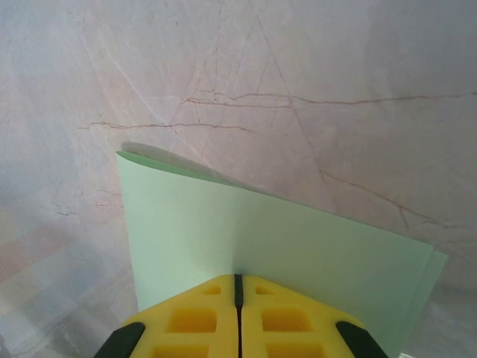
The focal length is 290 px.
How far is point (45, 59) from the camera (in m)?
0.104
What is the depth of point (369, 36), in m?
0.052
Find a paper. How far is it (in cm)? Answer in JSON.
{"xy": [197, 227], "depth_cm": 9.1}
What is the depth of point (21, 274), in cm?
21.1
